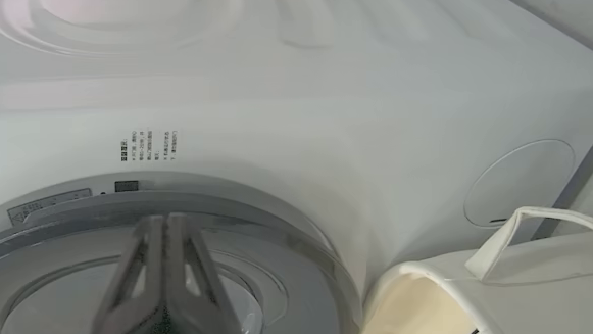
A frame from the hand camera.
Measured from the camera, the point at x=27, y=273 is 41.0cm away.
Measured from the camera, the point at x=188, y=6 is 54.5cm away.
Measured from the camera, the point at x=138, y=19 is 50.3cm away.
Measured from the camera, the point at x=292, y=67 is 46.8cm away.
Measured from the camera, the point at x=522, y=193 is 58.0cm away.
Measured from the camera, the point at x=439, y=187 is 53.8cm away.
